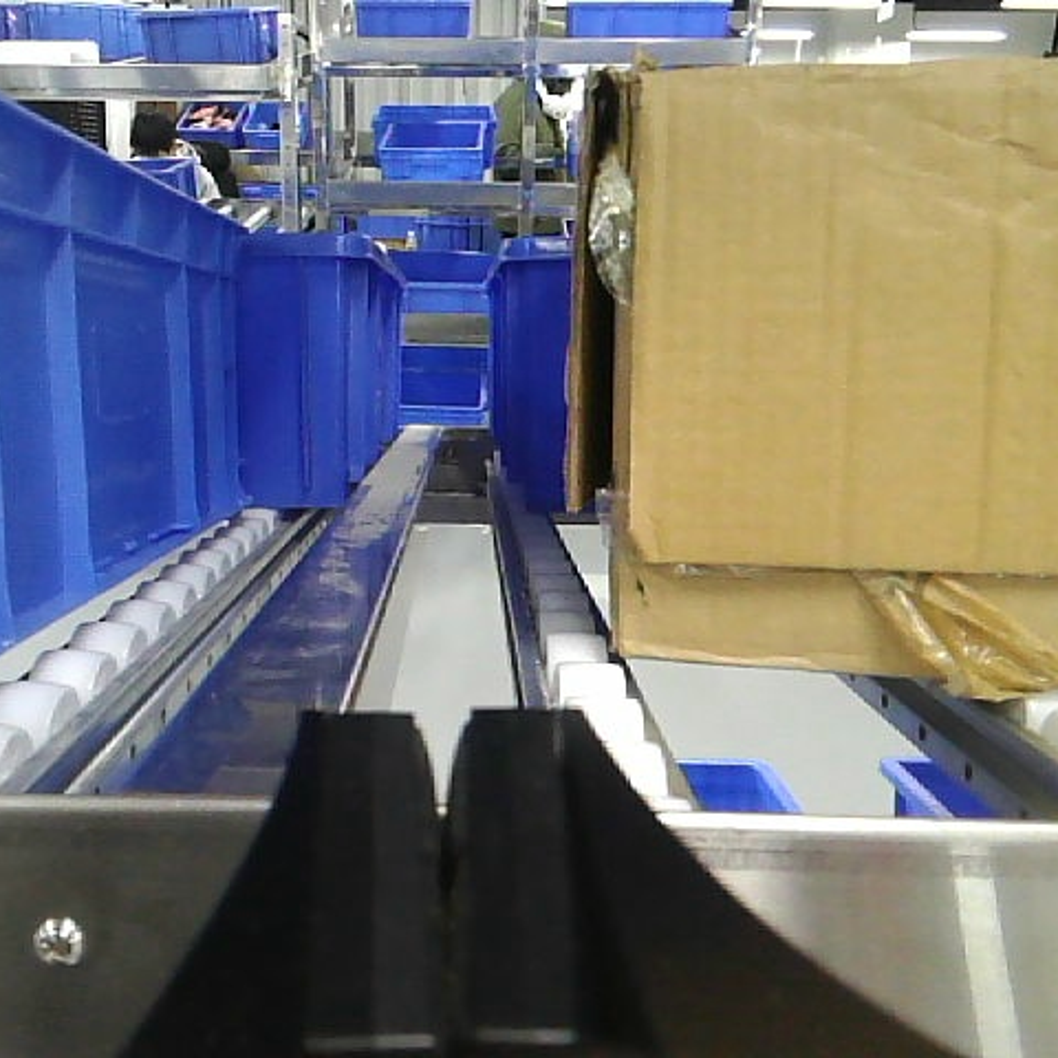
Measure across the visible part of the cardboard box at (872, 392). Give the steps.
Actual size ≈ 19.1 cm
Endpoints: (872, 67), (872, 675)
Size in the image = 675 − 67 = 608 px
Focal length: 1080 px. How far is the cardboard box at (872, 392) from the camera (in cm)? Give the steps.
Distance = focal length × actual size / size in the image = 1080 × 19.1 / 608 = 33.9 cm
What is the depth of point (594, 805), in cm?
9.3
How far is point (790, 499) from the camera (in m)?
0.34
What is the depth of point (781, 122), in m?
0.33
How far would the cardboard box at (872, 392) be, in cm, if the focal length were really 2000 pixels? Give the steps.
Distance = focal length × actual size / size in the image = 2000 × 19.1 / 608 = 62.8 cm
